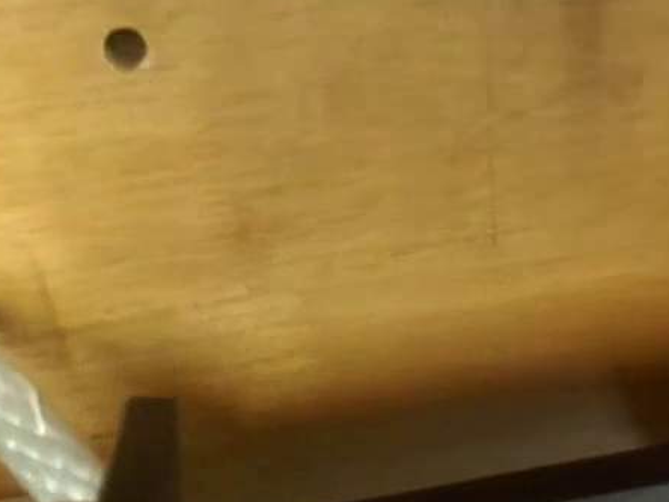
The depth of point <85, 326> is 276mm.
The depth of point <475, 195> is 269mm.
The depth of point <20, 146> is 248mm.
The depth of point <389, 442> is 308mm.
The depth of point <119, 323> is 277mm.
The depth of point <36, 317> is 273mm.
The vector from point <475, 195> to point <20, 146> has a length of 107mm.
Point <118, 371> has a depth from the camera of 285mm.
